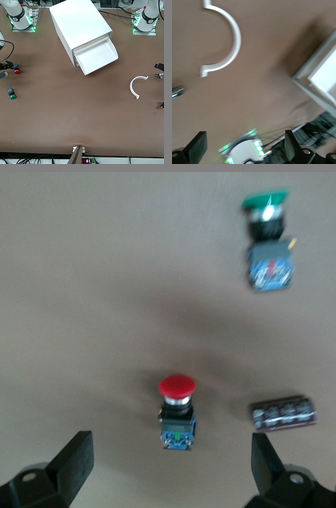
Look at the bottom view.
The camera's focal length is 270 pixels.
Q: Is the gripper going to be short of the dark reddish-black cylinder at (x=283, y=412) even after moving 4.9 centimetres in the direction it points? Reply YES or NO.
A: YES
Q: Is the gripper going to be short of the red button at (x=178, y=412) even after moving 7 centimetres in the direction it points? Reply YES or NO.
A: YES
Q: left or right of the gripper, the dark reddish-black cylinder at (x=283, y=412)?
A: right
